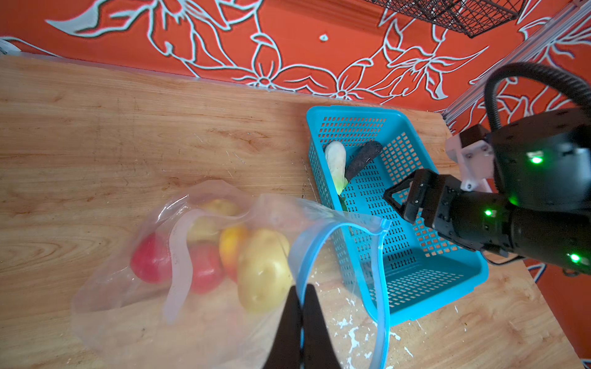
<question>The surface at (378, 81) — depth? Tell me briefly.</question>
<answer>59.9 centimetres, roughly.</answer>
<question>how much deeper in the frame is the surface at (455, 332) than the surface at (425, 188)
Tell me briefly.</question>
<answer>Just about 14.1 centimetres.</answer>
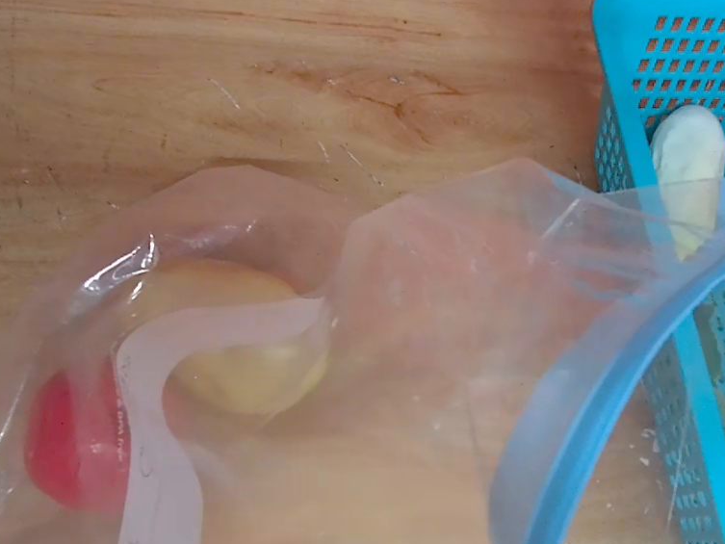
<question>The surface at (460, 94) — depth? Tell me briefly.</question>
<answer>42.5 centimetres, roughly.</answer>
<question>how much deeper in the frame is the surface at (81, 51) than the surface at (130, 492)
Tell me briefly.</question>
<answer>Just about 10.8 centimetres.</answer>
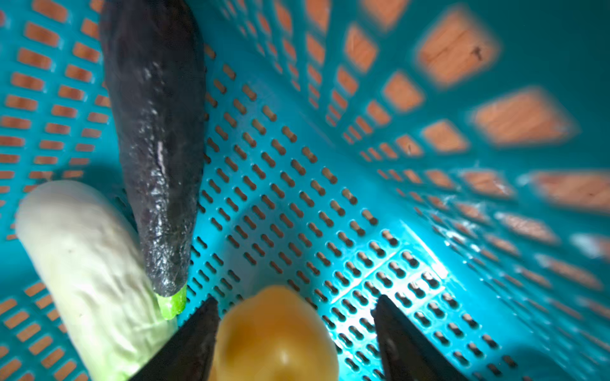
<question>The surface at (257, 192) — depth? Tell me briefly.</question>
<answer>12.9 centimetres, roughly.</answer>
